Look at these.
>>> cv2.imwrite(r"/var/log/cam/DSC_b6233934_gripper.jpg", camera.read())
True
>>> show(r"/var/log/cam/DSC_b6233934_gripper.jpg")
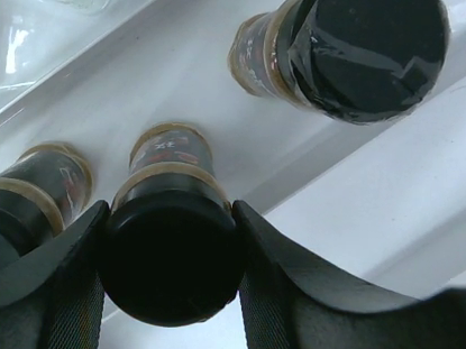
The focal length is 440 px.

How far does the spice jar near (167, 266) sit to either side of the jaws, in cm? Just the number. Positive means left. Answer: 0.1
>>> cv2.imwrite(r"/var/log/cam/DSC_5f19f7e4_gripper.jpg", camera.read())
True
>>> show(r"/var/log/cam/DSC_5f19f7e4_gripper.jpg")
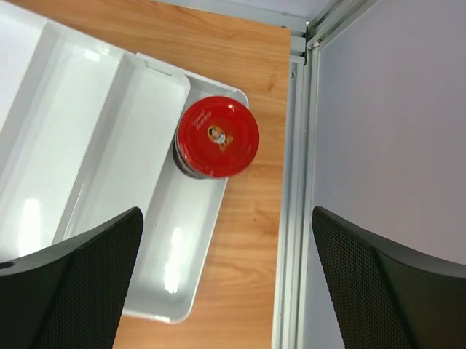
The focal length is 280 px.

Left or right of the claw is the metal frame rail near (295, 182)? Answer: right
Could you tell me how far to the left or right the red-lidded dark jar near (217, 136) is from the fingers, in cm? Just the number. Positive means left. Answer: 0.8
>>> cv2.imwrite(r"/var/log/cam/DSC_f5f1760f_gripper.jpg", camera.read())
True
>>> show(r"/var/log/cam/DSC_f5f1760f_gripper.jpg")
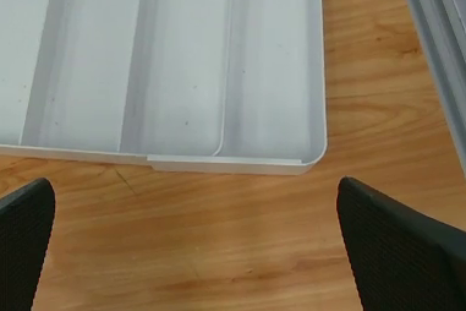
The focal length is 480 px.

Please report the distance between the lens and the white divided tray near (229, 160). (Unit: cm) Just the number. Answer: 35.5
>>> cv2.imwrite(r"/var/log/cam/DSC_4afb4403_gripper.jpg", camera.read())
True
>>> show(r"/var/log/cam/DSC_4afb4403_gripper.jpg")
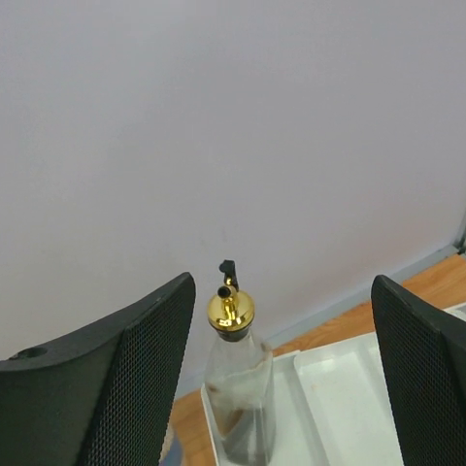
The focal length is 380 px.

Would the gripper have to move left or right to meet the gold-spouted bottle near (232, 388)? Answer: left
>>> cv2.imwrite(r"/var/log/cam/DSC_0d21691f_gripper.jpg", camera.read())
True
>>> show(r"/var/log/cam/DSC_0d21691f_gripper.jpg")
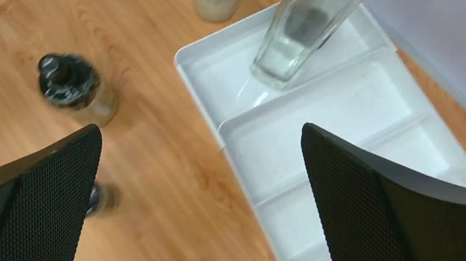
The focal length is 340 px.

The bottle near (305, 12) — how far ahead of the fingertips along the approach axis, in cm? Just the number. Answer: 16.4
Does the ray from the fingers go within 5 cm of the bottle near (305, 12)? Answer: No
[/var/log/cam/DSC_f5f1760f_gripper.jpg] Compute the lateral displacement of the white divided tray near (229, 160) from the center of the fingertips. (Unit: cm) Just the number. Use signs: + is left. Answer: -2.4
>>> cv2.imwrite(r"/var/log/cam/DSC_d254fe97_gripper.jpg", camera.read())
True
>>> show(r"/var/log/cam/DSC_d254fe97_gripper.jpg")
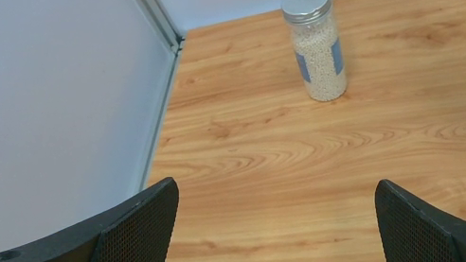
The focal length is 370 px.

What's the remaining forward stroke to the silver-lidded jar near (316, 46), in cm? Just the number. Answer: 29.4
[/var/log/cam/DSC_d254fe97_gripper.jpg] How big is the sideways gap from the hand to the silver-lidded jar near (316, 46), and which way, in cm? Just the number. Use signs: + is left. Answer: -4.4
